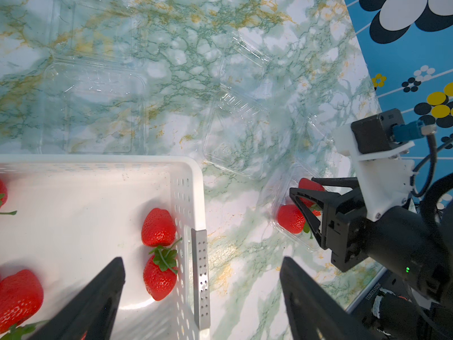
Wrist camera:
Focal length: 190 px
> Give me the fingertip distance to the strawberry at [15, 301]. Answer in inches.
Approximately 7.6in.
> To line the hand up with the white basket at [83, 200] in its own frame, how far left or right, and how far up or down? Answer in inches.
Left 5.2in, down 1.9in.
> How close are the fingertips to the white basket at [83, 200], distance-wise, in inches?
Roughly 7.1in.
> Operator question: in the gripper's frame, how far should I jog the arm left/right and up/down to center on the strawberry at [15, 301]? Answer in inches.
Left 6.5in, down 3.7in.
